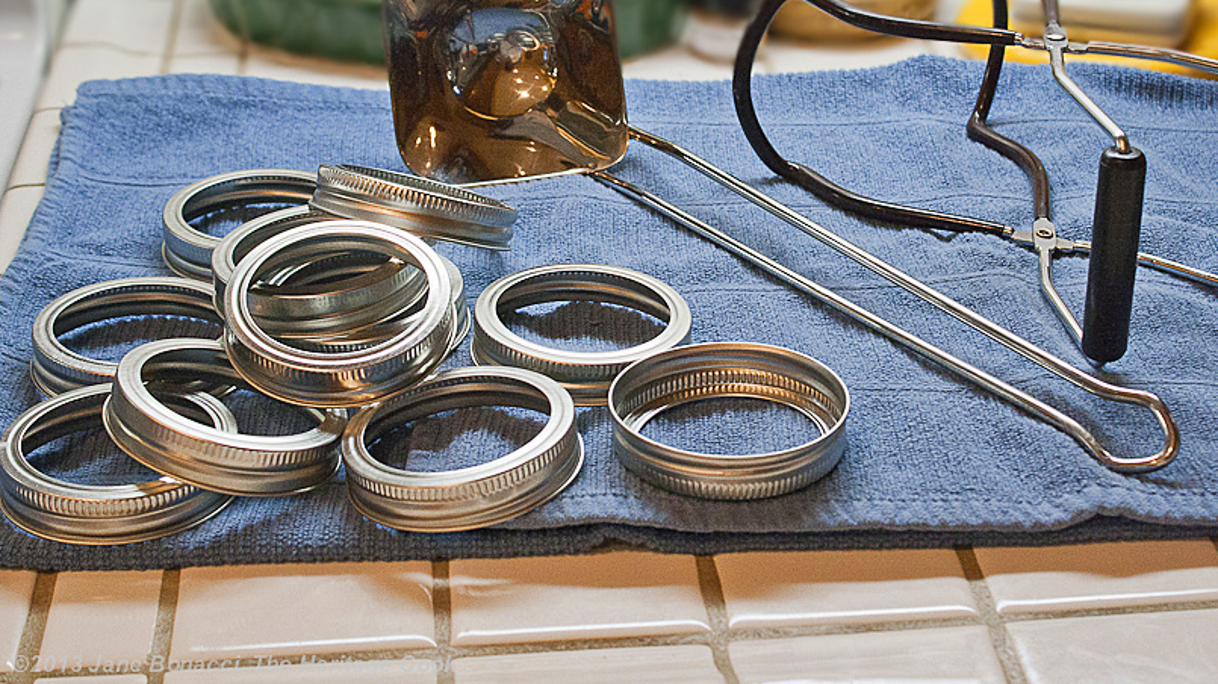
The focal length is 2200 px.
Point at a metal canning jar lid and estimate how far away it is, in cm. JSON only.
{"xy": [730, 382], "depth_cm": 86.1}
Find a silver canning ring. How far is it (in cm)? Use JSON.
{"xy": [205, 442], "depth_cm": 79.2}
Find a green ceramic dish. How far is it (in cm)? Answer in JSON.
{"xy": [366, 17], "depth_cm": 113.4}
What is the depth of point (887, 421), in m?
0.851
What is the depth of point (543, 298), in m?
0.915
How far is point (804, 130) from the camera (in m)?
1.049
